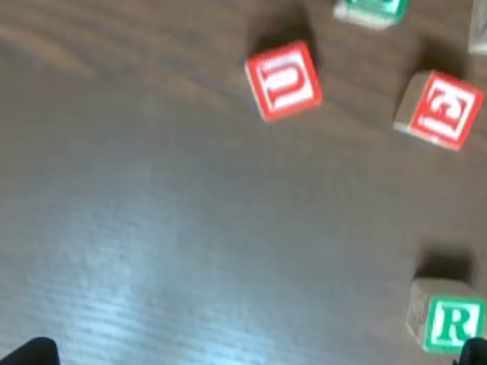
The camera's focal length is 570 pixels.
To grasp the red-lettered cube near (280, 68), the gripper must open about 3 cm.
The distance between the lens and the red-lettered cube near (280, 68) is 27 cm.
